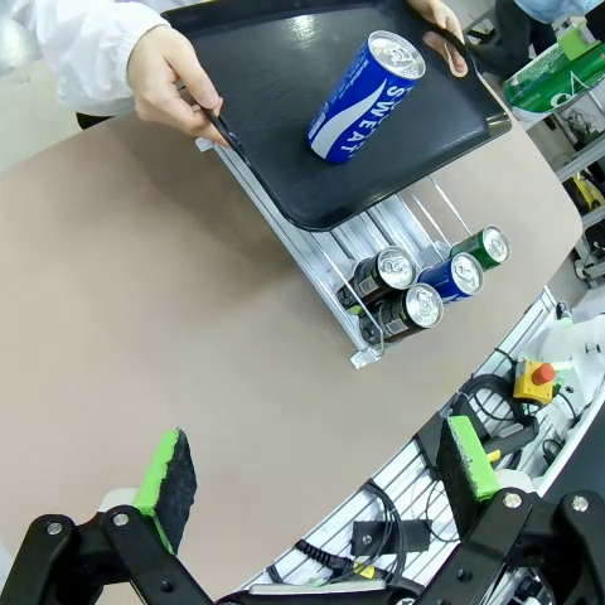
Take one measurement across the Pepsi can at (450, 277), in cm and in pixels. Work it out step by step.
True size ≈ 5.0 cm
Edge pixels: (442, 261), (462, 298)
Apparent size = sqrt((462 - 442)^2 + (298 - 261)^2) = 42 px
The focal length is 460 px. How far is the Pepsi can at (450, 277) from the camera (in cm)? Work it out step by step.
Distance from the camera = focal length * true size / apparent size = 460 * 5.0 / 42 = 54.8 cm
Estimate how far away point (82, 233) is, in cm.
52.0
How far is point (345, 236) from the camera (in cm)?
62.9
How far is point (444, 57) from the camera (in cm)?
55.3
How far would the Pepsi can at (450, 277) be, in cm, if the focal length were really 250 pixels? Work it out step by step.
Distance from the camera = focal length * true size / apparent size = 250 * 5.0 / 42 = 29.8 cm
